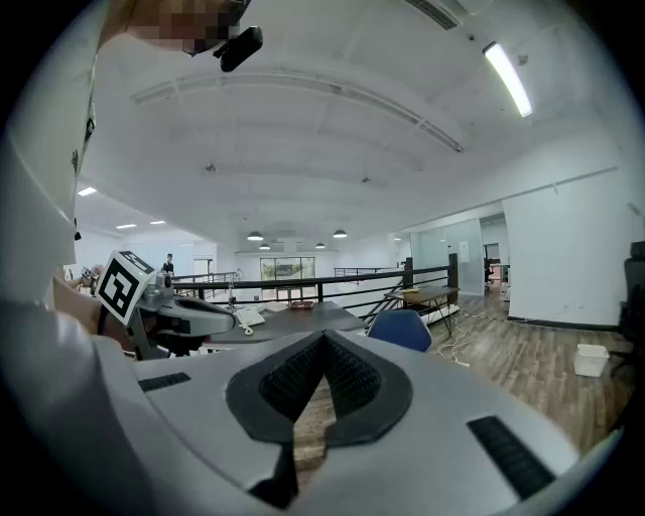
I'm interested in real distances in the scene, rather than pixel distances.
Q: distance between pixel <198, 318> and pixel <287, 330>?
Just about 90.4 cm.

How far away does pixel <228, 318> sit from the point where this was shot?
Close to 20.3 cm.

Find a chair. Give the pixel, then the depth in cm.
<401, 328>, 96.5 cm

